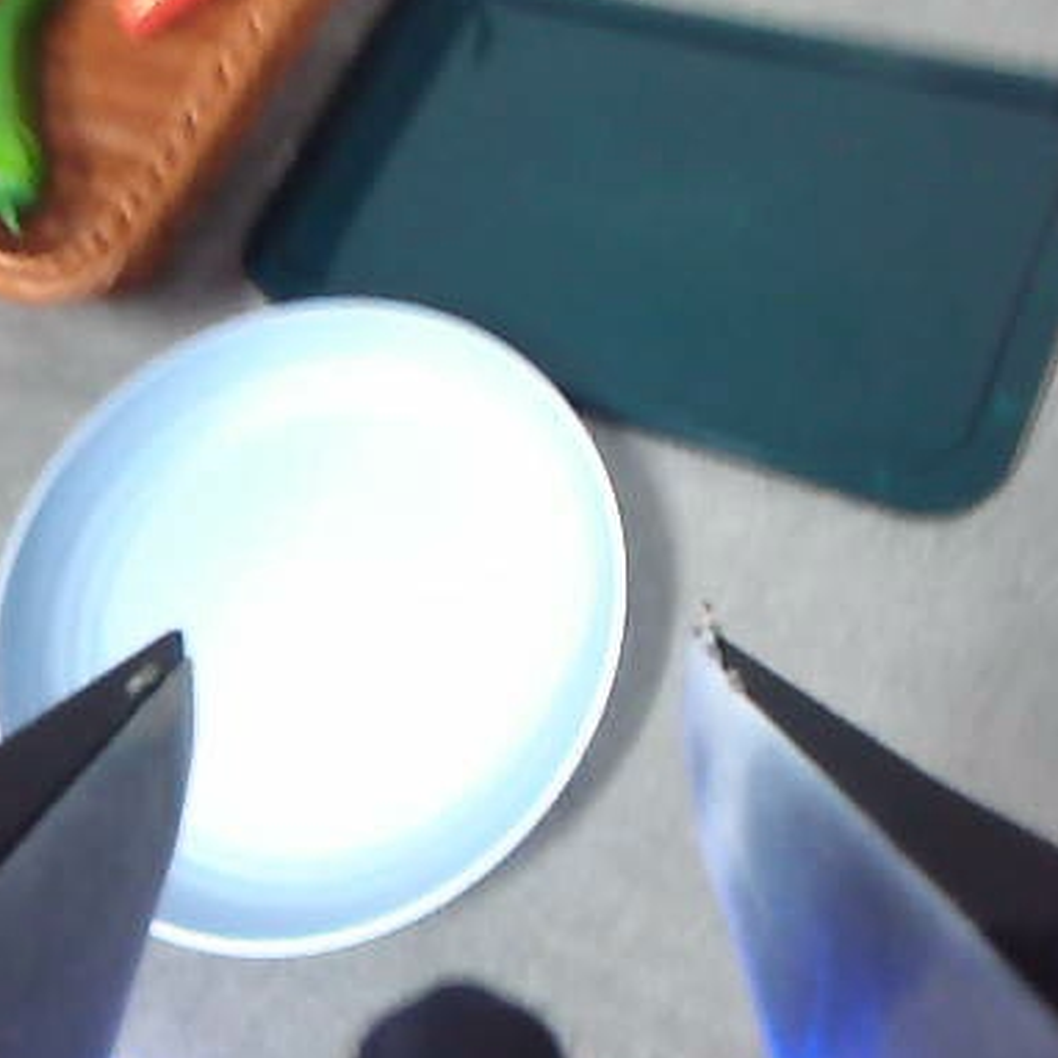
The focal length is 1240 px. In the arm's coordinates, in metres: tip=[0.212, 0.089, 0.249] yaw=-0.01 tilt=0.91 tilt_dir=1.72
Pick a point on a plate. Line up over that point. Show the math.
Plate: pixel (311, 610)
Spot straight below the gripper: (621, 987)
Gap right in the image: about -0.089 m
Gap up in the image: about 0.108 m
Image right, in the arm's axes = (cos(yaw), sin(yaw)) = (cos(-0.01), sin(-0.01)) = (1.000, -0.010)
Image up, in the arm's axes = (-sin(yaw), cos(yaw)) = (0.010, 1.000)
Move = gap right * image right + gap up * image up = -0.089 * (1.000, -0.010) + 0.108 * (0.010, 1.000) = (-0.088, 0.109) m
Goal = tip + move = (0.212, 0.089) + (-0.088, 0.109) = (0.124, 0.198) m
Distance to move = sqrt((-0.088)^2 + 0.109^2) = 0.140 m
Lined up to begin with (within 0.02 m)? 0.140 >= 0.02, so no
